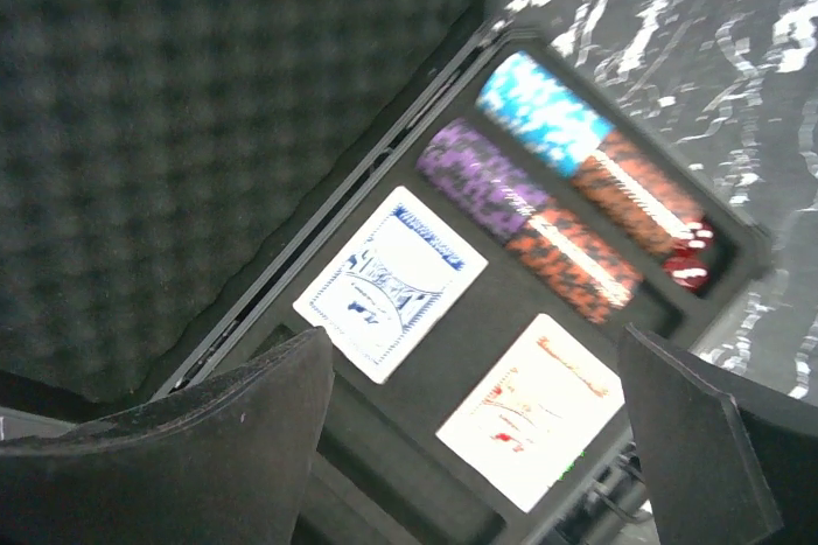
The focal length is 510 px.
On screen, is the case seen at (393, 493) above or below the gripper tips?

In the shot, the case seen at (393, 493) is below the gripper tips.

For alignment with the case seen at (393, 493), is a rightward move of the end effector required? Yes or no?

no

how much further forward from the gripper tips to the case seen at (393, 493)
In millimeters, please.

It's 12 mm.

